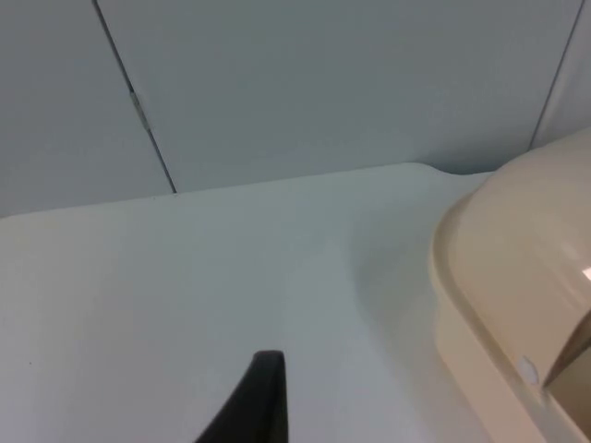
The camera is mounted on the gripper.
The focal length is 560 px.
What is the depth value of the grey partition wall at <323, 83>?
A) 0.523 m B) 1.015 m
A)
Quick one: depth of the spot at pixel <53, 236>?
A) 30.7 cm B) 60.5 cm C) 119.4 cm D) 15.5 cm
B)
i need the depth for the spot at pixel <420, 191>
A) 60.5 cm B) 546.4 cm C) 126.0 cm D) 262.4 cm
A)
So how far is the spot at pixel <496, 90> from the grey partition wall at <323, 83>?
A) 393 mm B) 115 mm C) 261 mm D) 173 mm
D)
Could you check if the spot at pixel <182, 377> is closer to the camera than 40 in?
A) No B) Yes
B)
